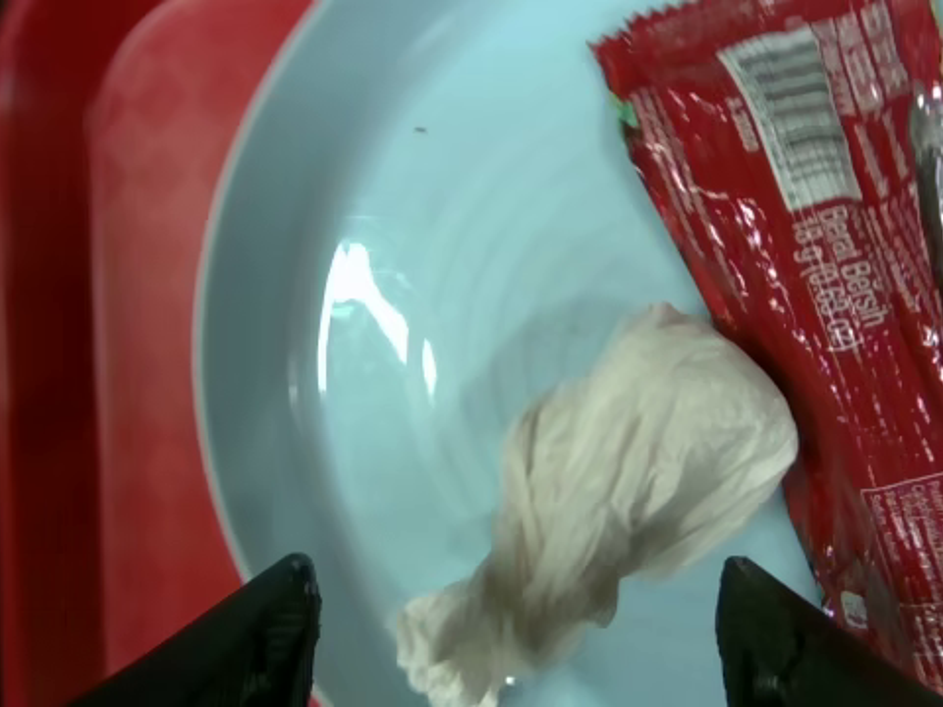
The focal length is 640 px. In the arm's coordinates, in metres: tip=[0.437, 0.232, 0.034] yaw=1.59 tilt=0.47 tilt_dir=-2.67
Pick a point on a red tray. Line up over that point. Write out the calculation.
Red tray: pixel (105, 136)
Going straight down, the gripper lands at: (535, 553)
Offset right in the picture ≈ -0.113 m
Offset up in the picture ≈ 0.087 m
Picture right, in the arm's axes = (cos(yaw), sin(yaw)) = (cos(1.59), sin(1.59)) = (-0.019, 1.000)
Picture up, in the arm's axes = (-sin(yaw), cos(yaw)) = (-1.000, -0.019)
Move = offset right × picture right + offset up × picture up = -0.113 × (-0.019, 1.000) + 0.087 × (-1.000, -0.019) = (-0.085, -0.115) m
Target = tip + move = (0.437, 0.232) + (-0.085, -0.115) = (0.352, 0.117) m
Length of the move = √((-0.085)² + (-0.115)²) = 0.143 m
Lined up already (within 0.02 m)? 0.143 ≥ 0.02, so no
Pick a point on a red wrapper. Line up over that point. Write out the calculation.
Red wrapper: pixel (765, 87)
Going straight down, the gripper lands at: (535, 553)
Offset right in the picture ≈ 0.038 m
Offset up in the picture ≈ 0.080 m
Picture right, in the arm's axes = (cos(yaw), sin(yaw)) = (cos(1.59), sin(1.59)) = (-0.019, 1.000)
Picture up, in the arm's axes = (-sin(yaw), cos(yaw)) = (-1.000, -0.019)
Move = offset right × picture right + offset up × picture up = 0.038 × (-0.019, 1.000) + 0.080 × (-1.000, -0.019) = (-0.081, 0.036) m
Target = tip + move = (0.437, 0.232) + (-0.081, 0.036) = (0.356, 0.268) m
Length of the move = √((-0.081)² + 0.036²) = 0.089 m
Lined up already (within 0.02 m)? 0.089 ≥ 0.02, so no
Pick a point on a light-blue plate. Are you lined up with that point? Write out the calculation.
Light-blue plate: pixel (437, 256)
Going straight down, the gripper lands at: (535, 553)
Offset right in the picture ≈ -0.025 m
Offset up in the picture ≈ 0.054 m
Picture right, in the arm's axes = (cos(yaw), sin(yaw)) = (cos(1.59), sin(1.59)) = (-0.019, 1.000)
Picture up, in the arm's axes = (-sin(yaw), cos(yaw)) = (-1.000, -0.019)
Move = offset right × picture right + offset up × picture up = -0.025 × (-0.019, 1.000) + 0.054 × (-1.000, -0.019) = (-0.054, -0.026) m
Target = tip + move = (0.437, 0.232) + (-0.054, -0.026) = (0.383, 0.206) m
Length of the move = √((-0.054)² + (-0.026)²) = 0.060 m
Lined up (within 0.02 m)? 0.060 ≥ 0.02, so no
